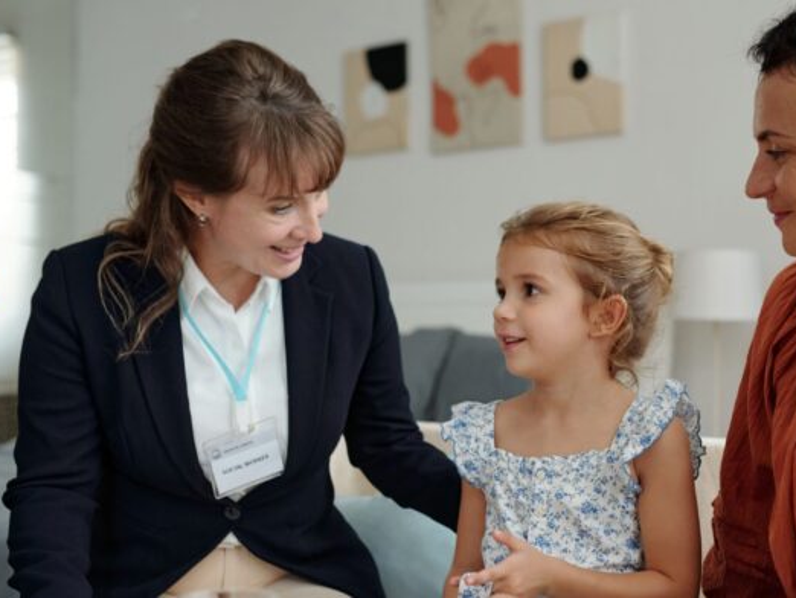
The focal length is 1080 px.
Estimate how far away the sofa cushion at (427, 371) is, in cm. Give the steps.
Edges: (447, 327), (417, 419)
Actual size ~ 35.9 cm
Size in the image = sqrt((447 - 417)**2 + (419 - 327)**2) = 97 px
Depth = focal length * actual size / size in the image = 1080 * 35.9 / 97 = 399.7 cm
